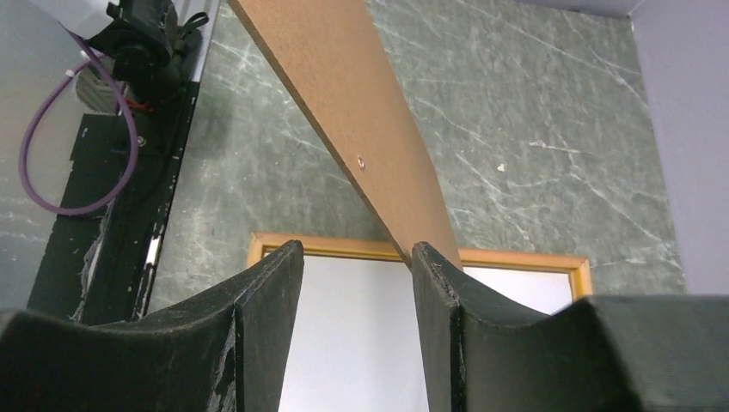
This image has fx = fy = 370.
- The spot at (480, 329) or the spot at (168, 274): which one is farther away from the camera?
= spot at (168, 274)
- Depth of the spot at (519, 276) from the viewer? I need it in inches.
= 19.2
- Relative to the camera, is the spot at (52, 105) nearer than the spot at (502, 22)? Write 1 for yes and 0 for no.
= 1
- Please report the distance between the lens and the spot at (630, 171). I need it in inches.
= 22.4
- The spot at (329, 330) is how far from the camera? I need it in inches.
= 17.2
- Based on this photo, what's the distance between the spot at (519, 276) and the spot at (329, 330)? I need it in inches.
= 10.0
